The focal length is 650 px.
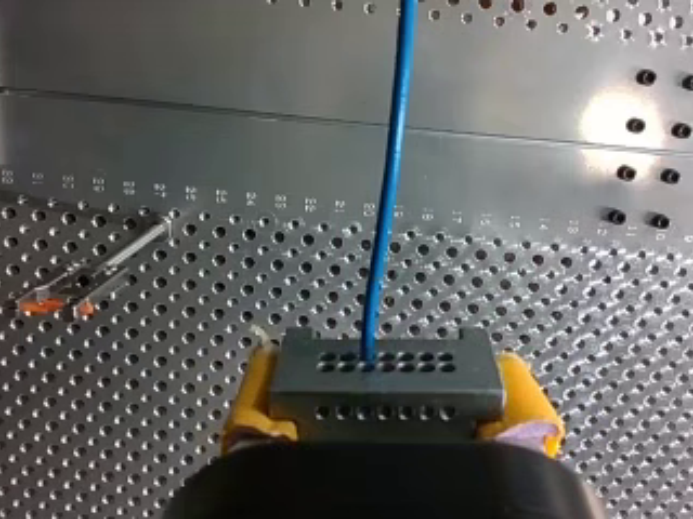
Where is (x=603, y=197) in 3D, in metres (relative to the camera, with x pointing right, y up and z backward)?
(0.173, 0.042, -0.433)

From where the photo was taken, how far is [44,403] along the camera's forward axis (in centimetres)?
49.0

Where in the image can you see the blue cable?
(388, 184)

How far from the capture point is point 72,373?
482 mm

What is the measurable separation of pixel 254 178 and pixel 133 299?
123 millimetres

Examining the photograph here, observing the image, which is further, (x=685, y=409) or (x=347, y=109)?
(x=685, y=409)

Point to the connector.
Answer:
(386, 379)

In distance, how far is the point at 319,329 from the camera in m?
0.47

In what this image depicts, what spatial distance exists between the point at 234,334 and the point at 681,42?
0.35 metres

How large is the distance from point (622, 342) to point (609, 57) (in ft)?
0.65

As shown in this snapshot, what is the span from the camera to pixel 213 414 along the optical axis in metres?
0.49

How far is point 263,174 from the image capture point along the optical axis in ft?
1.44

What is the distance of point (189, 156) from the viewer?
43.6cm

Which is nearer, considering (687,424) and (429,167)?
(429,167)

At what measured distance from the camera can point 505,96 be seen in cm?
41.7

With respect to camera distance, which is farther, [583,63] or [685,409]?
[685,409]

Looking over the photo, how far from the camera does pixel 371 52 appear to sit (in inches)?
16.29

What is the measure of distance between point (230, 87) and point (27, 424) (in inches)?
11.64

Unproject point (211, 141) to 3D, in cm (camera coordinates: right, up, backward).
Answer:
(-8.8, 7.7, -43.3)

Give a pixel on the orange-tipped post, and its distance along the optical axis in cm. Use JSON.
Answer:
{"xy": [44, 305], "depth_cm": 29.7}
